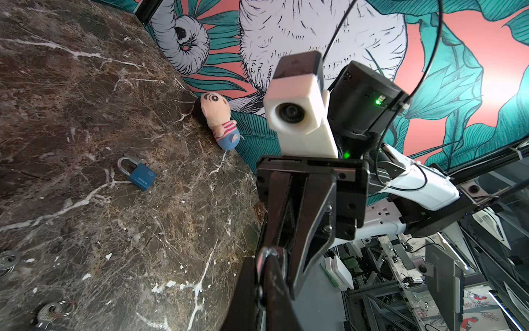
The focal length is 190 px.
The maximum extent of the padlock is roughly 2.6 inches.
